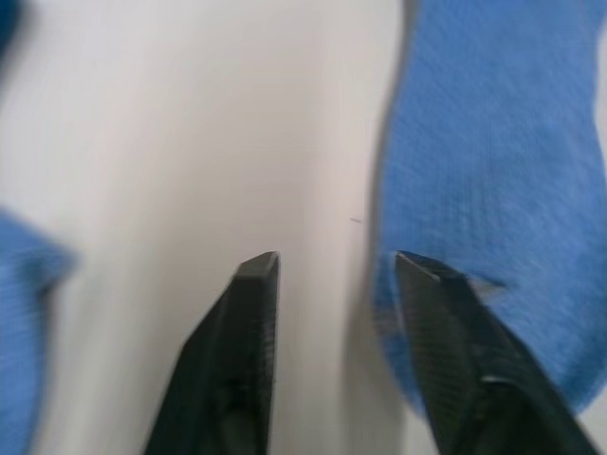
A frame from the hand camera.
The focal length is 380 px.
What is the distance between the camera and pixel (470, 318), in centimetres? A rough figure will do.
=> Looks like 7 centimetres.
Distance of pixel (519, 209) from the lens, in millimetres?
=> It's roughly 113 millimetres from the lens.
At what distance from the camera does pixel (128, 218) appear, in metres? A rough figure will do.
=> That's 0.13 metres.
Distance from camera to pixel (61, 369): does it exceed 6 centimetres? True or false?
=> true
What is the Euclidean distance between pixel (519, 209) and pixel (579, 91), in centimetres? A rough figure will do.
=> Looks like 6 centimetres.
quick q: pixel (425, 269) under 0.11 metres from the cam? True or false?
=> true
